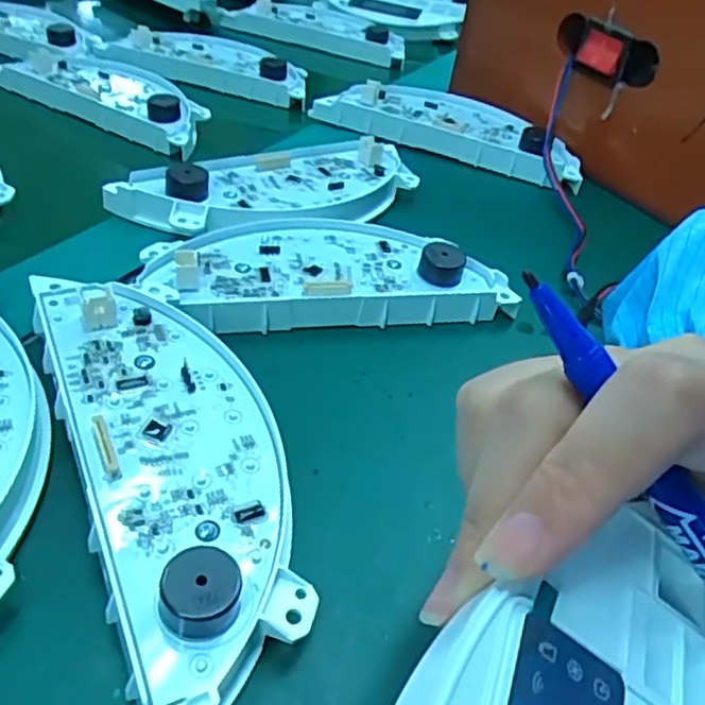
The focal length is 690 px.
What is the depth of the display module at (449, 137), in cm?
47.3
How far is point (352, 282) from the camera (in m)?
0.314
